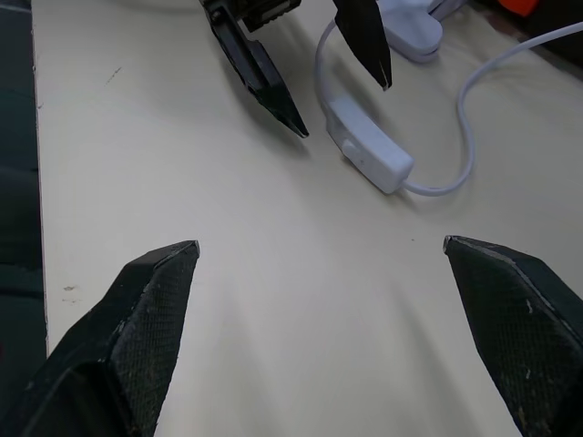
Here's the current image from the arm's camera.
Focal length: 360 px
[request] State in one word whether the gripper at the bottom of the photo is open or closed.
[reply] Open
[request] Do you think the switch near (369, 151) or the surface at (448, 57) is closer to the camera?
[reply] switch near (369, 151)
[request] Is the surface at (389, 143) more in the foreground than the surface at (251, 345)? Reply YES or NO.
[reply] NO
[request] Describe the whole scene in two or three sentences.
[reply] A pale tabletop fills most of the view, with a white inline switch on a white cord lying near the top. Two dark textured gripper fingers reach in from the lower corners, and another pair of black pointed jaws comes in from the top. A dark area is visible past the table's left edge.
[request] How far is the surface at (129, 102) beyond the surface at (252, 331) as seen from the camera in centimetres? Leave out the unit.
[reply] 5.1
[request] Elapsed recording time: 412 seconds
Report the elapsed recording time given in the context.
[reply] The elapsed recording time is 412 seconds.
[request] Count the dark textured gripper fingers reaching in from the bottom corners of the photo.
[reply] Two fingers
